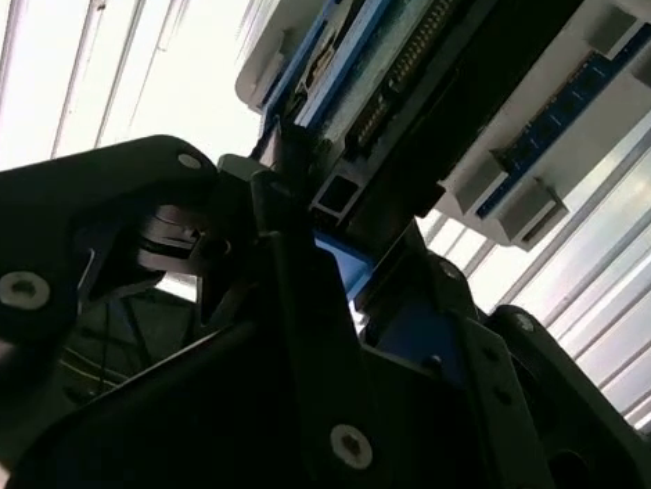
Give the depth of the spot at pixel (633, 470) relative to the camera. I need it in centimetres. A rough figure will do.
~10 centimetres
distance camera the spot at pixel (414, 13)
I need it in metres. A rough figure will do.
~0.11 metres
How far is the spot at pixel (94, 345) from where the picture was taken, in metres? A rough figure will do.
~1.48 metres
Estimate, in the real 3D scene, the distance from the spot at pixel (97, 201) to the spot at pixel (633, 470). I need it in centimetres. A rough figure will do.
~10 centimetres
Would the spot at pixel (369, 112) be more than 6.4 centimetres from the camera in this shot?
yes
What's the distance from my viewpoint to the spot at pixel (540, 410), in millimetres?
~110 millimetres
